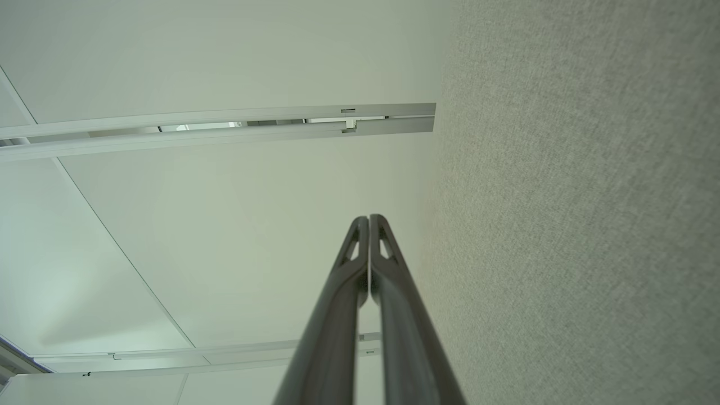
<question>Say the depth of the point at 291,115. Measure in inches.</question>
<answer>27.2 inches</answer>
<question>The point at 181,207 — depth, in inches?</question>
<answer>30.2 inches</answer>
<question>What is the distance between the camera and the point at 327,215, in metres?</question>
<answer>0.839 metres</answer>
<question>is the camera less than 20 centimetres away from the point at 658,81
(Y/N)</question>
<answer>Y</answer>
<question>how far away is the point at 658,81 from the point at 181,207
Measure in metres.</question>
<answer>0.907 metres</answer>
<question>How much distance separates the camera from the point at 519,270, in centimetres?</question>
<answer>20.9 centimetres</answer>
